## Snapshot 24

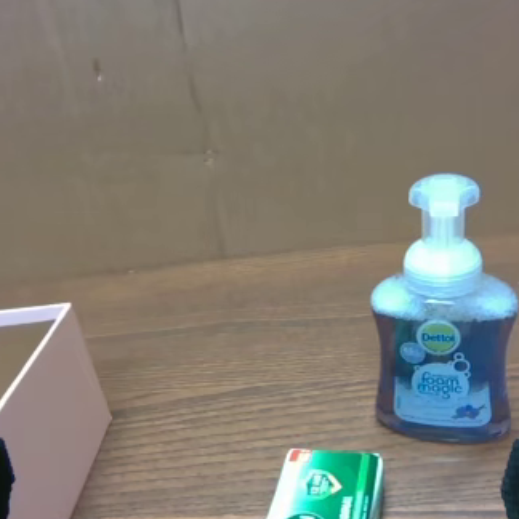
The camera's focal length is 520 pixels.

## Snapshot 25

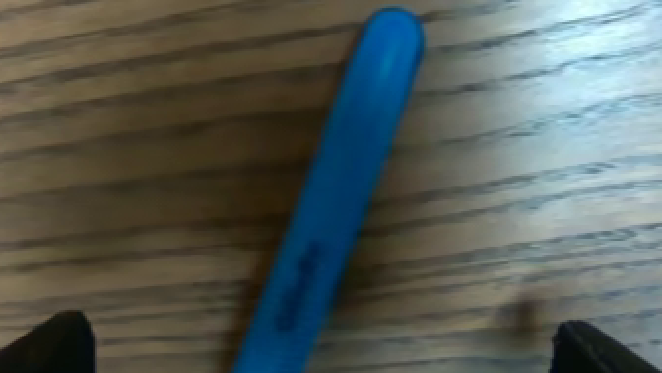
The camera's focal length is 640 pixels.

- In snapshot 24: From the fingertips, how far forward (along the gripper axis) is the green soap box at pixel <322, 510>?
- approximately 0.117m
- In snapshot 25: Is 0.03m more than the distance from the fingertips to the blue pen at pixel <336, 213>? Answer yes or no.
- yes
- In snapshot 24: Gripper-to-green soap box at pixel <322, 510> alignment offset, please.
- 0.036m right, 0.143m down
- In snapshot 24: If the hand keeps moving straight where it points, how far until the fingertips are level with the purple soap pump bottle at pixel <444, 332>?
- approximately 0.174m
